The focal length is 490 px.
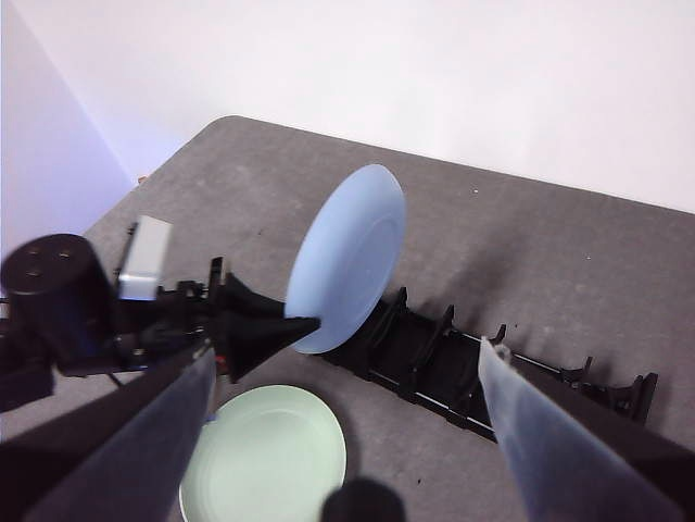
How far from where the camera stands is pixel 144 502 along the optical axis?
0.095 meters

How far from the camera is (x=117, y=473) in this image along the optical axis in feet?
0.278

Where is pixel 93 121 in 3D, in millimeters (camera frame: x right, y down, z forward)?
(-780, -411, 1465)

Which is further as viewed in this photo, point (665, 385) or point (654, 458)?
point (665, 385)

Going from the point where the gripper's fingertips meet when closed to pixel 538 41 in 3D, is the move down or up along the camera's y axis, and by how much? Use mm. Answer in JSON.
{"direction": "up", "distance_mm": 322}

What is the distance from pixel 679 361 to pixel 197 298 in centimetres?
56.0

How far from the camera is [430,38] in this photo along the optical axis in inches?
29.38

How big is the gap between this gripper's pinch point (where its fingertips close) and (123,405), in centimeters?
6.1

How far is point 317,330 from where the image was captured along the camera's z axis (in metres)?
0.442

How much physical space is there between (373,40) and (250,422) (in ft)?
2.010

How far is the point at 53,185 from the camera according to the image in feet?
4.549

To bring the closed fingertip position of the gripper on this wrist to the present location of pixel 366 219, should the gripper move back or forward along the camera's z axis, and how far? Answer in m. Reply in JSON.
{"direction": "forward", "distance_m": 0.284}

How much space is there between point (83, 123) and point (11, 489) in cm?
157.2

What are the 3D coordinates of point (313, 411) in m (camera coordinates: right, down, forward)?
(-0.054, 0.193, 0.620)

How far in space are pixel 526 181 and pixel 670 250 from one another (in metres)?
0.242

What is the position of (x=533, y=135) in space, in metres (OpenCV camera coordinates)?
(0.282, -0.197, 0.781)

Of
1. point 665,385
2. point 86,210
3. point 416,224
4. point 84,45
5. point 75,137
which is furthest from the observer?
point 86,210

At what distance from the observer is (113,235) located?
0.919 m

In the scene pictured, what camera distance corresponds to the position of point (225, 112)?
44.60 inches

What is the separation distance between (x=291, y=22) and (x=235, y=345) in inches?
25.85

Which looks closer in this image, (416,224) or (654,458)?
(654,458)

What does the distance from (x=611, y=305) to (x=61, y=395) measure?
78.0 cm

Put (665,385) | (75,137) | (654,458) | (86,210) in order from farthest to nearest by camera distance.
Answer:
(86,210)
(75,137)
(665,385)
(654,458)

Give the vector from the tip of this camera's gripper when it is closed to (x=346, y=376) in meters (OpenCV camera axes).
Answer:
(-0.012, 0.132, 0.523)

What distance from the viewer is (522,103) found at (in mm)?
749

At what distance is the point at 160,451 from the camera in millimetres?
100

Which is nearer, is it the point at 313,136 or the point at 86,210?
the point at 313,136
